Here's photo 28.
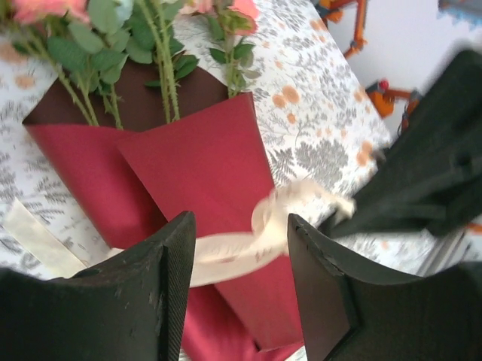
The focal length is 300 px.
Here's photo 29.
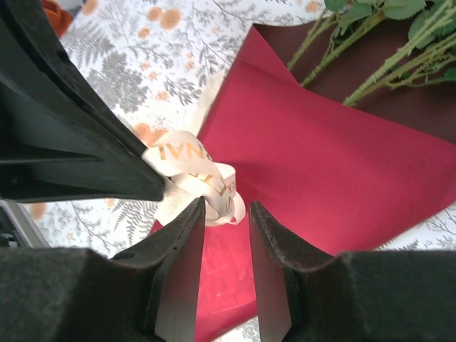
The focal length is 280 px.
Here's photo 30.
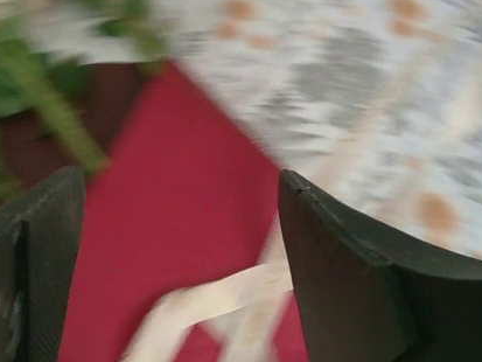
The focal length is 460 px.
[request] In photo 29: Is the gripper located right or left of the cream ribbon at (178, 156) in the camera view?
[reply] right
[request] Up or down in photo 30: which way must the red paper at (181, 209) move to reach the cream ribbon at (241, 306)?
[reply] down
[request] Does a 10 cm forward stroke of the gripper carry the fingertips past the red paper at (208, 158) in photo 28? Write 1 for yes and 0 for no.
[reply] 0
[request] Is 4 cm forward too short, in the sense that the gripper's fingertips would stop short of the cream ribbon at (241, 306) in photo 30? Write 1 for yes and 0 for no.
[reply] 0
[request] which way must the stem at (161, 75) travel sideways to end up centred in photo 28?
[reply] right
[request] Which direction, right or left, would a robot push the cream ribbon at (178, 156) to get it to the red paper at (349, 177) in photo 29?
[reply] right
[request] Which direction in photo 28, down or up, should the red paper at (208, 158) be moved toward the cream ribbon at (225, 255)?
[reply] down
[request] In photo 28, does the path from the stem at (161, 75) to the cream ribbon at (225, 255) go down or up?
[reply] down
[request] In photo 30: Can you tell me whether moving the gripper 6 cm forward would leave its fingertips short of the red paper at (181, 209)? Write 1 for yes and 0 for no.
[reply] 1
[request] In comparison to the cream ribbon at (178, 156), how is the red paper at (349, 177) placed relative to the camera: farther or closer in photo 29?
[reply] farther
